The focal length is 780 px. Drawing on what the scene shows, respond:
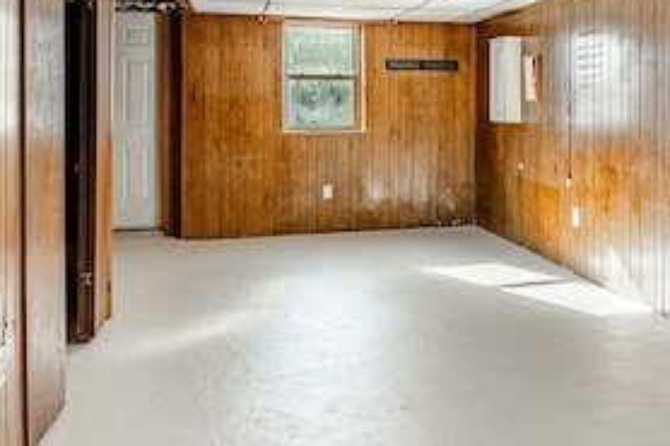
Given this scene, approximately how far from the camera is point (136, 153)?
25.4 ft

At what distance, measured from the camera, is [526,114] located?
6397 mm

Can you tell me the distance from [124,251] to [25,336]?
4075mm

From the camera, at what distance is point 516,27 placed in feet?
21.3

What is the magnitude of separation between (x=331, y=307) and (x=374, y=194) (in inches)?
114

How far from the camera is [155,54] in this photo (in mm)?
7603

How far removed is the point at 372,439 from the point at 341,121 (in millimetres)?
4917

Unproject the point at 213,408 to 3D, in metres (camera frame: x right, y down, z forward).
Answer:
(-0.46, 0.74, 3.49)

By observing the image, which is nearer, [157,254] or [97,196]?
[97,196]

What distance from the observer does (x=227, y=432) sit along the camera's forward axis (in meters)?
3.25

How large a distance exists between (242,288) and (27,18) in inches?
116

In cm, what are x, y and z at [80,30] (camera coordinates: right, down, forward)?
(-129, -102, 430)

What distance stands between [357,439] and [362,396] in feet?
1.39

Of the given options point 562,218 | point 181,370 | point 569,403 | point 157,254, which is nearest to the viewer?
point 569,403

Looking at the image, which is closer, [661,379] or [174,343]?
[661,379]

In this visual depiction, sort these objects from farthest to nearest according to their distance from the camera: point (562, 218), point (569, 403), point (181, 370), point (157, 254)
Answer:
point (157, 254) > point (562, 218) > point (181, 370) > point (569, 403)

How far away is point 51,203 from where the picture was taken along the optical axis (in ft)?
11.4

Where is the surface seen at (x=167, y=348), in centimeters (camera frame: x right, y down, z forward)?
(-81, 61, 435)

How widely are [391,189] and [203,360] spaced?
392 centimetres

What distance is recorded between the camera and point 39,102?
322 cm

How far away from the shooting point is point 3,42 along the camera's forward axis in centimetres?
270

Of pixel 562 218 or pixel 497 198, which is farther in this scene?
pixel 497 198

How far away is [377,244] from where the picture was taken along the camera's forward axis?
22.8ft
